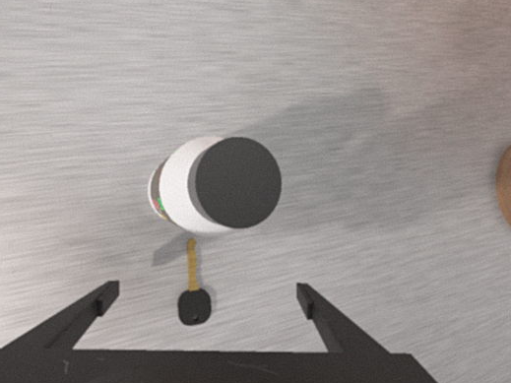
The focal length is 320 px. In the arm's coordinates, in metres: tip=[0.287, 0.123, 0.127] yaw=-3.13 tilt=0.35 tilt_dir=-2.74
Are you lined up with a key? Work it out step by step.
Key: at (194, 295)
Spot straight below the gripper: (194, 274)
Gap right in the image ≈ 0.000 m
Gap up in the image ≈ -0.013 m
Image right, in the arm's axes = (cos(yaw), sin(yaw)) = (cos(-3.13), sin(-3.13)) = (-1.000, -0.012)
Image up, in the arm's axes = (-sin(yaw), cos(yaw)) = (0.012, -1.000)
Move = gap right * image right + gap up * image up = 0.000 * (-1.000, -0.012) + (-0.013) * (0.012, -1.000) = (0.000, 0.013) m
Target = tip + move = (0.287, 0.123) + (0.000, 0.013) = (0.287, 0.136) m
Length of the move = sqrt(0.000^2 + 0.013^2) = 0.013 m
Lined up (within 0.02 m)? 0.013 < 0.02, so yes
